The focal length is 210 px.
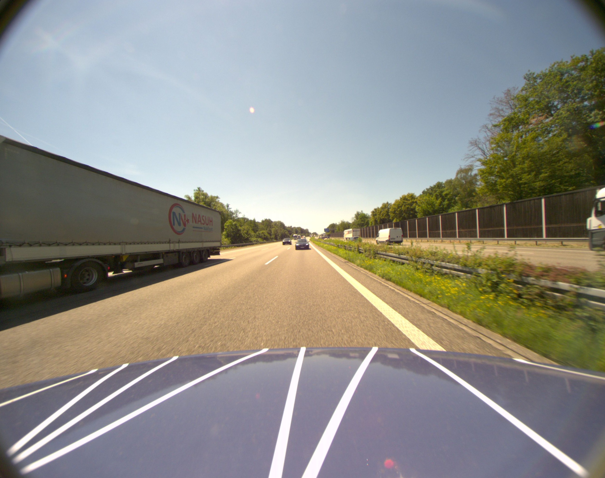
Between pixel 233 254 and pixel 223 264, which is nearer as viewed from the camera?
pixel 223 264

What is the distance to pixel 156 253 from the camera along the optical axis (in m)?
10.1

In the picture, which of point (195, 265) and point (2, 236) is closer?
point (2, 236)

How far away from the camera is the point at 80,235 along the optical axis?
6677 millimetres

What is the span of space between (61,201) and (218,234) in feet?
37.9

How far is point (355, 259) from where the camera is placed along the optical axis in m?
13.3

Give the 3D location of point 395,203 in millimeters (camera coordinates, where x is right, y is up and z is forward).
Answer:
(23985, 9741, 55242)

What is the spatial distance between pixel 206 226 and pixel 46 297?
9.12 meters

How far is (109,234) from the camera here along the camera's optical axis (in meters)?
7.68

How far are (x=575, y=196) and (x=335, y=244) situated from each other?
879 inches

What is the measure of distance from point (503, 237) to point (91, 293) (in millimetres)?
36698

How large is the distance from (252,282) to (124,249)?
17.1 ft

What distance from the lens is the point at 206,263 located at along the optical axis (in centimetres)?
1537

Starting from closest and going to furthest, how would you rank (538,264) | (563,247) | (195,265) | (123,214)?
(123,214) < (538,264) < (195,265) < (563,247)

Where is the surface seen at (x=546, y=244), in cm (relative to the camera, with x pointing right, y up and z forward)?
(2438, -27, 2137)

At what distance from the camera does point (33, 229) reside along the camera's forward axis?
551cm

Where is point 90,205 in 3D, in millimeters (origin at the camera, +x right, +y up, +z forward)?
(-7076, 1183, 7048)

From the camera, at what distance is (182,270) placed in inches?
482

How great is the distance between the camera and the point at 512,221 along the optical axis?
24.7 metres

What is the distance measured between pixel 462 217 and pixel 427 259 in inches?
1280

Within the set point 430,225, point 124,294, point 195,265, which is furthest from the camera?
point 430,225

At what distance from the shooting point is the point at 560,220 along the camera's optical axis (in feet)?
66.0

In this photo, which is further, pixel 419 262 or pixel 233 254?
pixel 233 254
